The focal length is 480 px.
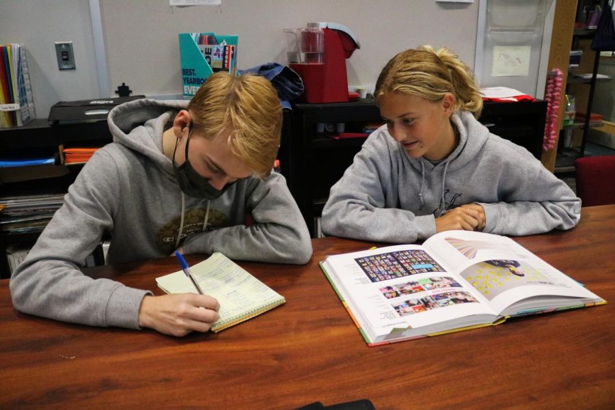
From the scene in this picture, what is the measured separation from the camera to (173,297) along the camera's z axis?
85 cm

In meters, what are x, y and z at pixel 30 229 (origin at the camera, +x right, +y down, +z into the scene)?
(-1.14, 0.10, 2.00)

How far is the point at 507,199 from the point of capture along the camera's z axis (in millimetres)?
1420

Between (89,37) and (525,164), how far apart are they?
1.89 meters

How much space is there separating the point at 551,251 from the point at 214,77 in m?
0.89

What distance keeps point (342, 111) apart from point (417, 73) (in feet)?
3.36

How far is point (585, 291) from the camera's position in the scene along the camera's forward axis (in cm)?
96

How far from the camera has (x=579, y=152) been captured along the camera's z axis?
424cm

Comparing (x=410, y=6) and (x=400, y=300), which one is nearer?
(x=400, y=300)

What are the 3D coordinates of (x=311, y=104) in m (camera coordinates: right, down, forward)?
(0.02, -0.46, 2.24)

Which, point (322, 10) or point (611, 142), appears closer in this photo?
point (322, 10)

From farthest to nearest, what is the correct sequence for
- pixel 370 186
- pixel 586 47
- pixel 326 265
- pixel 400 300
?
pixel 586 47, pixel 370 186, pixel 326 265, pixel 400 300

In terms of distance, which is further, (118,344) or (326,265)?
(326,265)

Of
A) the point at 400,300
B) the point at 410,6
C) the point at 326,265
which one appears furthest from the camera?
the point at 410,6

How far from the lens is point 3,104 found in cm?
192

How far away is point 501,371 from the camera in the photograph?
75cm

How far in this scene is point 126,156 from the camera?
111cm

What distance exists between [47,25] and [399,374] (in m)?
2.12

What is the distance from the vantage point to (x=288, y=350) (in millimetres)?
800

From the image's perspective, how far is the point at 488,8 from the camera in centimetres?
271

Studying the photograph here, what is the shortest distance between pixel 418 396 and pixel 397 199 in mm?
847

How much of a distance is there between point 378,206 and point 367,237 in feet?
0.72

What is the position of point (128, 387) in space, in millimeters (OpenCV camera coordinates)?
(-262, 268, 712)
